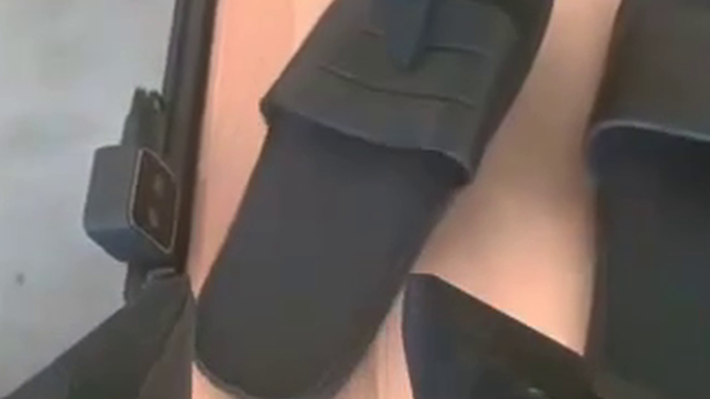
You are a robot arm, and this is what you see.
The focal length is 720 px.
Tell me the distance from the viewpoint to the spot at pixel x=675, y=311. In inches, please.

11.6

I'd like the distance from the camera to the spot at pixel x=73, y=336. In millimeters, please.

1222

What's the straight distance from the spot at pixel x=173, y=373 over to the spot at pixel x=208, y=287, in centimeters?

24.8

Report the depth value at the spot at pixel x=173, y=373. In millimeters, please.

81

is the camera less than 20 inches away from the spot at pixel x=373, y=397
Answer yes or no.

Yes

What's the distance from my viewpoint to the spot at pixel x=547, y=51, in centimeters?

38.6

